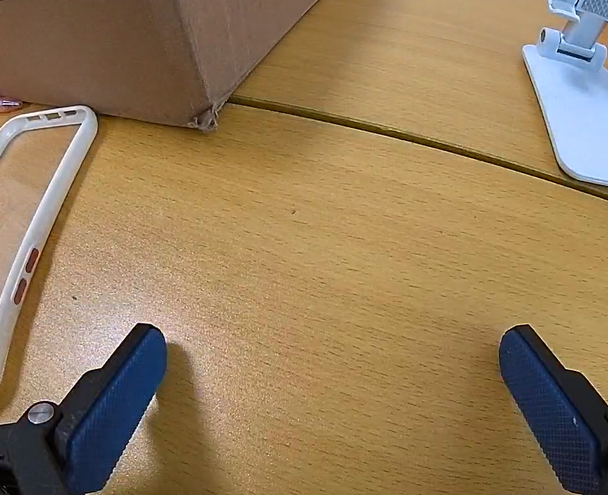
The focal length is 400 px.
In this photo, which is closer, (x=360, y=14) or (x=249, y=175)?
(x=249, y=175)

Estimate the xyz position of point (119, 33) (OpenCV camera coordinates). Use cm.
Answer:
(-7.2, -7.9, 12.4)

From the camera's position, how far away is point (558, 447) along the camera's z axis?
6.8 cm

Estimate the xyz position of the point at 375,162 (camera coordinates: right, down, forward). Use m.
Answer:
(0.030, -0.035, 0.161)

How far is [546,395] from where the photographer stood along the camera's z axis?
0.077 metres

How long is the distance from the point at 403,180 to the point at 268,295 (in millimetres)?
70

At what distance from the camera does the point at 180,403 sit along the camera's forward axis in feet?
0.383

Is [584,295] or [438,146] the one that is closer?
[584,295]

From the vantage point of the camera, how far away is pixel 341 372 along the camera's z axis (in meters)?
0.119

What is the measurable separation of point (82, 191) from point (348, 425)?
0.150 metres

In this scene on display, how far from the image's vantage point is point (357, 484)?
0.101m

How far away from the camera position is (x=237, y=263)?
0.464 feet

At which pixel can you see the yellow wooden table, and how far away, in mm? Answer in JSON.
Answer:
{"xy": [339, 231], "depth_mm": 145}

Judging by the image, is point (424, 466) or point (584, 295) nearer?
point (424, 466)

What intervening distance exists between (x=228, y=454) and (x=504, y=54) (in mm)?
246

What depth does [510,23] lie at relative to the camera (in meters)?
0.216

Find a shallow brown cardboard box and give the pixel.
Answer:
(158, 23)

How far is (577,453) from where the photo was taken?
5.9 centimetres

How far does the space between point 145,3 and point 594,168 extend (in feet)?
0.646
